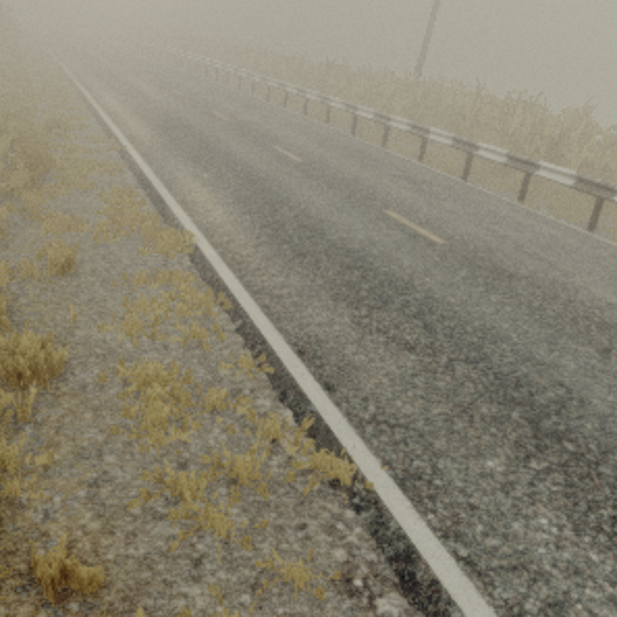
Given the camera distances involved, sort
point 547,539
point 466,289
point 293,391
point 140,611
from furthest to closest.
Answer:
point 466,289 > point 293,391 > point 547,539 > point 140,611

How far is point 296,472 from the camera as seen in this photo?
500 cm

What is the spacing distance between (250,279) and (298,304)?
905 millimetres

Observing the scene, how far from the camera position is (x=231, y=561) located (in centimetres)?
407

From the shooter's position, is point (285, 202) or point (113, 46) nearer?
point (285, 202)

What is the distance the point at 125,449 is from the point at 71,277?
12.2 ft

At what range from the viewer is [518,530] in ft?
14.9

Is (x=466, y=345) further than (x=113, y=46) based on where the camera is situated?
No

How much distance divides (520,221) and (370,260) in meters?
4.58

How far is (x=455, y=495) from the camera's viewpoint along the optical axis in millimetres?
4803

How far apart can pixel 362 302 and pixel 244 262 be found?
5.93ft

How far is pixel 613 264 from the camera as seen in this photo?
10773 mm

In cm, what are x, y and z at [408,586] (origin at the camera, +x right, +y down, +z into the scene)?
(58, 171, 408)

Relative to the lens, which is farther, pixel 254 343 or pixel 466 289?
pixel 466 289

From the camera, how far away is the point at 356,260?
9.25m

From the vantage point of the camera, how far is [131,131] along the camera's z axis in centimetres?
1710

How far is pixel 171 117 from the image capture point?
1969 cm

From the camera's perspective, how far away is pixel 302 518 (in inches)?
180

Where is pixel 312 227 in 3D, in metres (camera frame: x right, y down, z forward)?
(-0.01, -1.23, 10.51)

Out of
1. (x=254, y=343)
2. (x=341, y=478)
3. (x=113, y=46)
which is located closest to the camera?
(x=341, y=478)

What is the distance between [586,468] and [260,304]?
3.73 m
